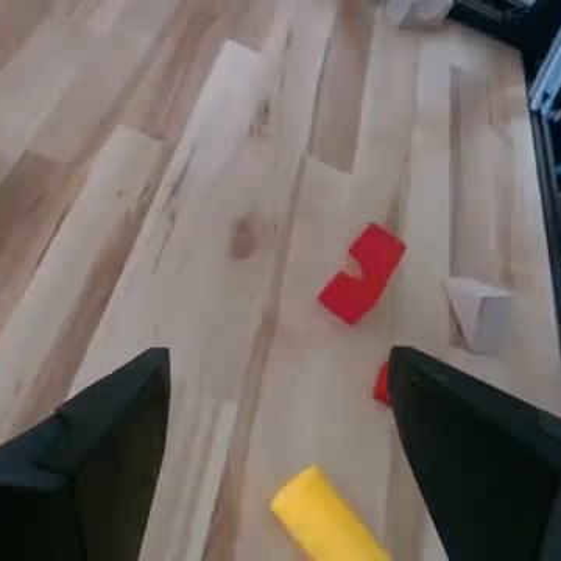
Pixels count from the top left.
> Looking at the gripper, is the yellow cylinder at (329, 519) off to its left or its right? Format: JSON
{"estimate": "right"}
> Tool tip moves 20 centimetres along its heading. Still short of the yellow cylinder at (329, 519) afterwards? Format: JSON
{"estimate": false}
